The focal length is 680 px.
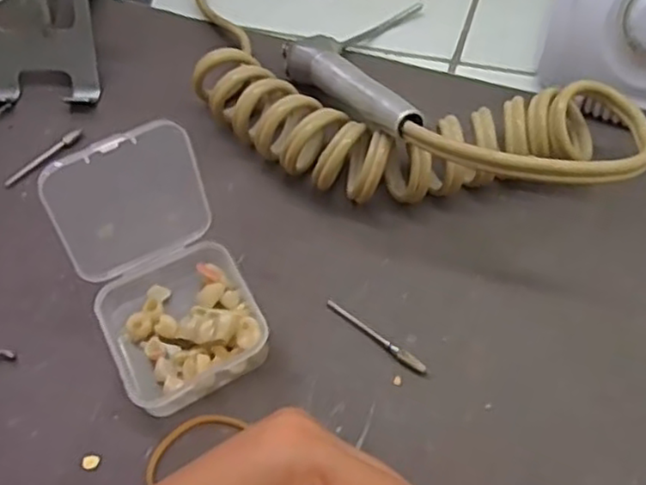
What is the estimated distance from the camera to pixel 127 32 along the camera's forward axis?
0.385 m

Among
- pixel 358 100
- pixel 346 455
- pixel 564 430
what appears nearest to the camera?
pixel 346 455

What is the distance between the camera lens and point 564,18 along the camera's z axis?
1.038 feet

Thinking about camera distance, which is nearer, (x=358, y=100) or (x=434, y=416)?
(x=434, y=416)

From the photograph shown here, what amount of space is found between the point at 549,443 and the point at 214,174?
0.593 ft

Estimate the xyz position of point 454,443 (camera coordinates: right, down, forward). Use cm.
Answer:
(4.6, 7.1, 24.2)

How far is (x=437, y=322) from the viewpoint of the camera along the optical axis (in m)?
0.270

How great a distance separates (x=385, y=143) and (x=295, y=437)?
14.1 centimetres

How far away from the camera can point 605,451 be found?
237mm

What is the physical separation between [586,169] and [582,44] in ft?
0.326

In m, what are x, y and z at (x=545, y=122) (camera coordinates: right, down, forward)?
(0.092, -0.050, 0.283)

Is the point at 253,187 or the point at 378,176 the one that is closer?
the point at 378,176

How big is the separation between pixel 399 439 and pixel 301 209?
112mm

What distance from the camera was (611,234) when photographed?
28.8cm

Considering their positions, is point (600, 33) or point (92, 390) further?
point (600, 33)

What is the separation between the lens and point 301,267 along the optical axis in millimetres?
289

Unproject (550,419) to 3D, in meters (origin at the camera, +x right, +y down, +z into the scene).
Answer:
(0.081, 0.063, 0.245)

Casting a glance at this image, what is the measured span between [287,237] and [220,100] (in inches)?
2.89

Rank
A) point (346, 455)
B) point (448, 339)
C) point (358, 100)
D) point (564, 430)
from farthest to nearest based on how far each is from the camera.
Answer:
point (358, 100)
point (448, 339)
point (564, 430)
point (346, 455)

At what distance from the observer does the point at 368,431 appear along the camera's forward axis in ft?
0.811

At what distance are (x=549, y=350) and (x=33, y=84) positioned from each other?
28.8 centimetres

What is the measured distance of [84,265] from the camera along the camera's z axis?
25.9 centimetres

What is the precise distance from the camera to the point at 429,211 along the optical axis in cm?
29.9
